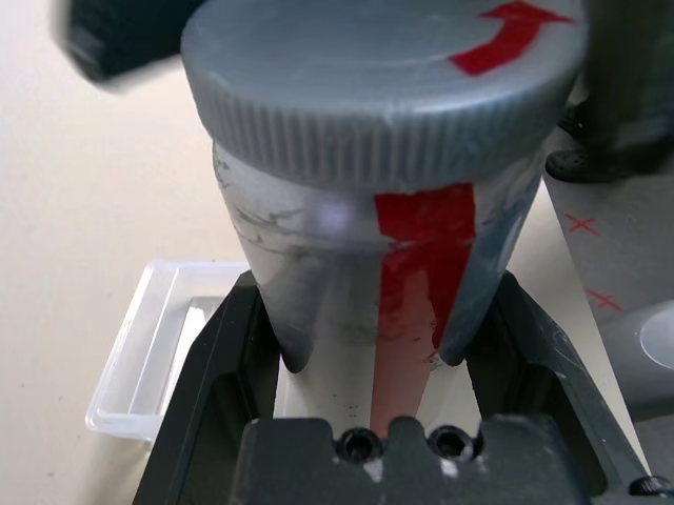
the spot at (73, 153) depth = 319 mm
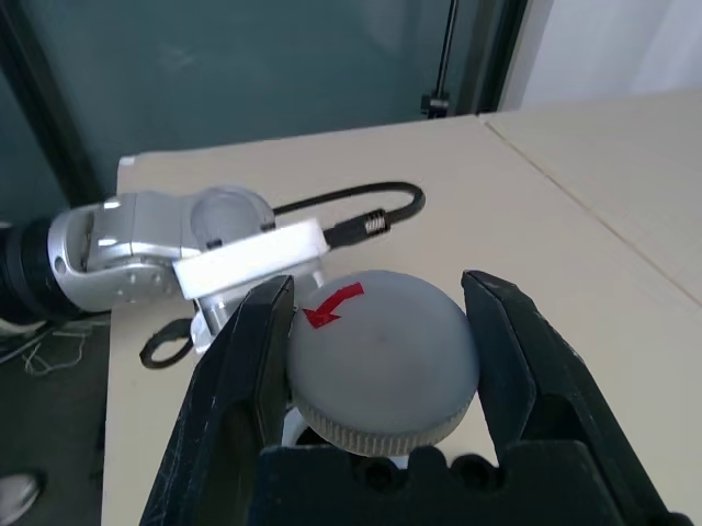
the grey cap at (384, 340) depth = 109 mm
